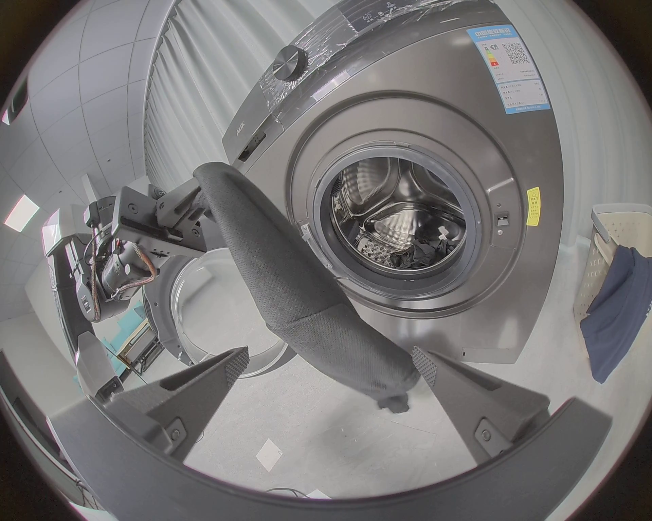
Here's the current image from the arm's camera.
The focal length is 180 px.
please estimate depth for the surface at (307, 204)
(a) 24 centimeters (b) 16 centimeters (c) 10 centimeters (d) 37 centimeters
d
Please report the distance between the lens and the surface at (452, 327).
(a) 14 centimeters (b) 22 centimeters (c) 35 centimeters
c
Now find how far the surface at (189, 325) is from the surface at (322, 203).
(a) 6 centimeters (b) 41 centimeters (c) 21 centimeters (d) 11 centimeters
b
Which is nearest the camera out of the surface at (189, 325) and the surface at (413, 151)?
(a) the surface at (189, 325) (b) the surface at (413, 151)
b
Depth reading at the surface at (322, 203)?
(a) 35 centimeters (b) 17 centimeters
a
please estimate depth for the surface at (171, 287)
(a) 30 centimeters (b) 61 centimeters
a
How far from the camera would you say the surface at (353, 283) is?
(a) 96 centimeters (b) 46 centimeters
b
